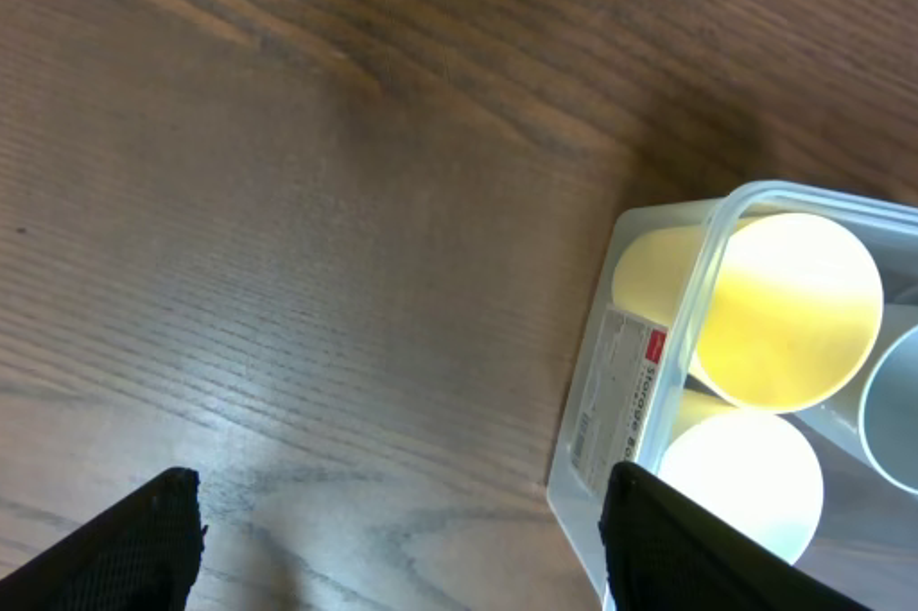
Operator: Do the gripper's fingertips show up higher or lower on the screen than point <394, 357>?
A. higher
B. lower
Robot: B
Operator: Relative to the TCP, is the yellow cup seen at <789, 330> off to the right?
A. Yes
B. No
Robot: A
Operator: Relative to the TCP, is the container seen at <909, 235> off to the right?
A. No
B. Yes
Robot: B
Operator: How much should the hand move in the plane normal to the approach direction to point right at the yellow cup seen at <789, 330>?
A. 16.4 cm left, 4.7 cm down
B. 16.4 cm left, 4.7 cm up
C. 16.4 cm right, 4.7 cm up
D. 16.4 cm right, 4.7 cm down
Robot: D
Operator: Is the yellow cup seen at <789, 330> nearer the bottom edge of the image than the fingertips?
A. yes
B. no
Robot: B
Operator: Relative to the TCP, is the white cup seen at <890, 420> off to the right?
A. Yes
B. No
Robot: A
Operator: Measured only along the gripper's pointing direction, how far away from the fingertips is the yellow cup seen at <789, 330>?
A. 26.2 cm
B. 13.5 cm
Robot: B
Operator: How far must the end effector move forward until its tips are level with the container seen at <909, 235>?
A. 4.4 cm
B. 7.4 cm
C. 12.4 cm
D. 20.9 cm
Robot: C
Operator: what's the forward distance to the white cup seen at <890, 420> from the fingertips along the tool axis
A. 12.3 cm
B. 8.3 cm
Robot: A
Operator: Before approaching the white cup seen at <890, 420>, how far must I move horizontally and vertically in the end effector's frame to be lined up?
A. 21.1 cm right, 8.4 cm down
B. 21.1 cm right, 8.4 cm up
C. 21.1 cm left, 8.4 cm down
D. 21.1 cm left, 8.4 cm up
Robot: A
